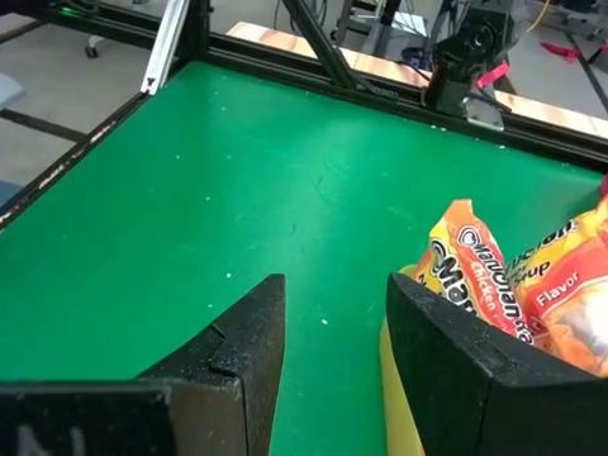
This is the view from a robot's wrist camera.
Q1. Is the gripper pointing at the packet at (594, 310) tightly enough, meaning within 5 centimetres? Reply YES or NO.
A1. NO

